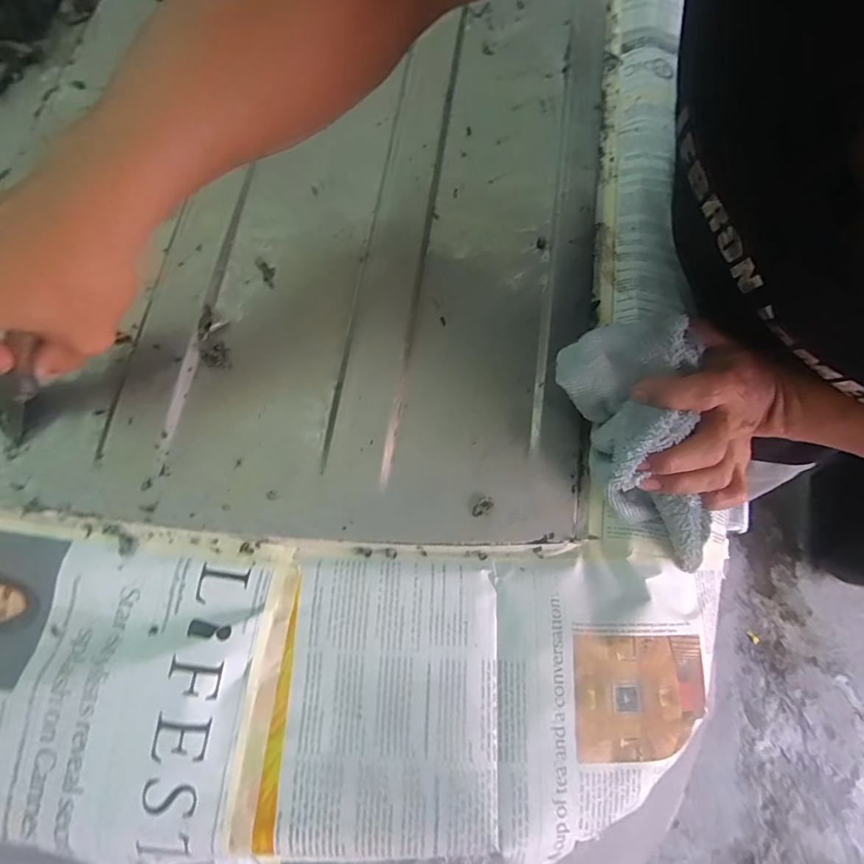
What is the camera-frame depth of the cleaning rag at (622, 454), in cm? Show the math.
Opposite edges: (669, 316), (684, 571)
Actual size across the view: about 16.8 cm
Size in the image = sqrt((684 - 669)^2 + (571 - 316)^2) = 255 px
Focal length: about 460 px
Distance from the camera = focal length * actual size / size in the image = 460 * 16.8 / 255 = 30.3 cm
